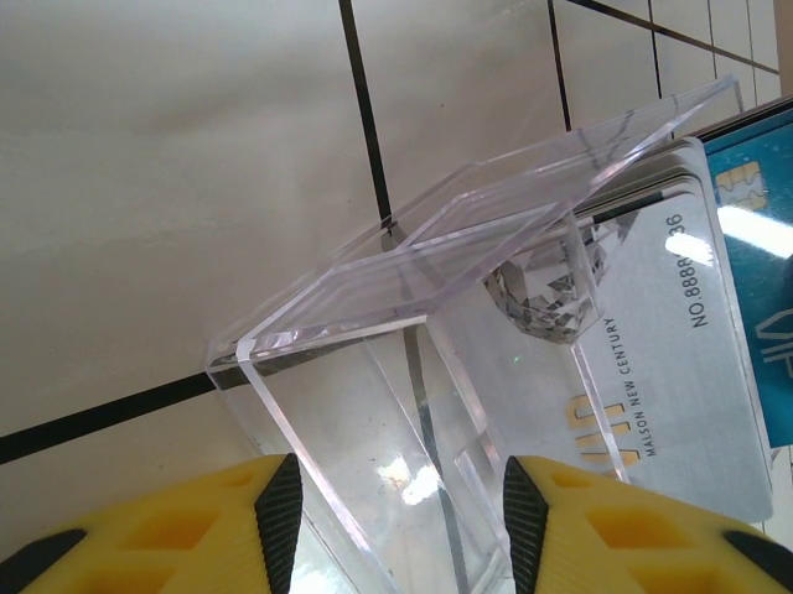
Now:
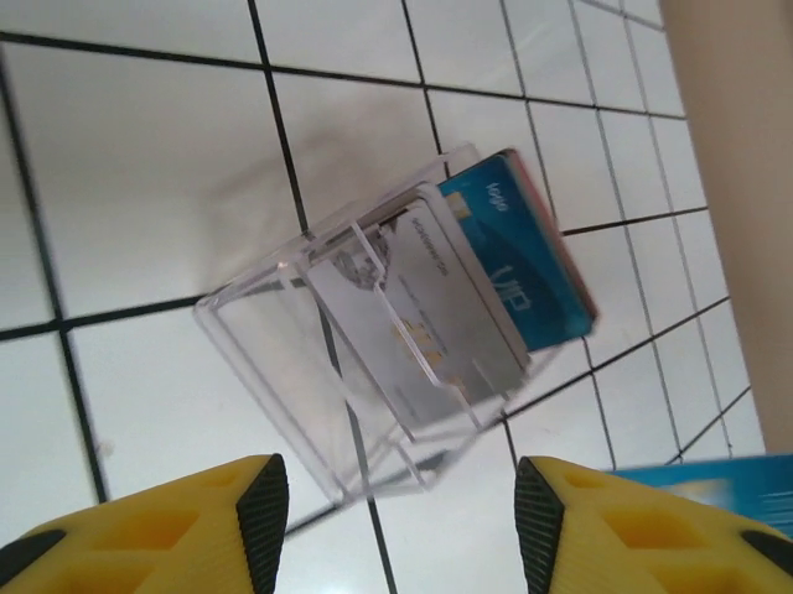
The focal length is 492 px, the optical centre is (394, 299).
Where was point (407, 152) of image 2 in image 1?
[539, 81]
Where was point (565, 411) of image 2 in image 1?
hidden
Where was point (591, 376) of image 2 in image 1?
hidden
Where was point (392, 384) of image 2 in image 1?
hidden
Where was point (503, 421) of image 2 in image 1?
hidden
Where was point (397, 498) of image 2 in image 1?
out of view
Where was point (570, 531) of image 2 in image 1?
on the gripper
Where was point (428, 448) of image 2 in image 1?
hidden
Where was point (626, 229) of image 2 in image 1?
hidden
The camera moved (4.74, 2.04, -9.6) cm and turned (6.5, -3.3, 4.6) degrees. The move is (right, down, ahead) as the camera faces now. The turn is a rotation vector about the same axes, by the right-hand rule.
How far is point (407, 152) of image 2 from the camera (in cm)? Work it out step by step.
Same point in image 1: (539, 81)
Lens distortion: small
With the camera's turn undone = (539, 81) rotated by (-6.5, 3.3, -4.6) degrees = (548, 130)
Disparity in x = 548 − 407 = 141 px
Pixels from centre = 548 − 394 = 154 px
Depth = (focal length × move right − pixels from centre × move ahead) ÷ disparity = (492 × 4.74 − 154 × (-9.6)) ÷ 141 = (2332.08 − (-1478.4)) ÷ 141 = 3810.48 ÷ 141 = 27.0 cm
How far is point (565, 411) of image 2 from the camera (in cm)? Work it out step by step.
Same point in image 1: hidden, so can't triangulate
Estimated depth ≈ 32.2 cm
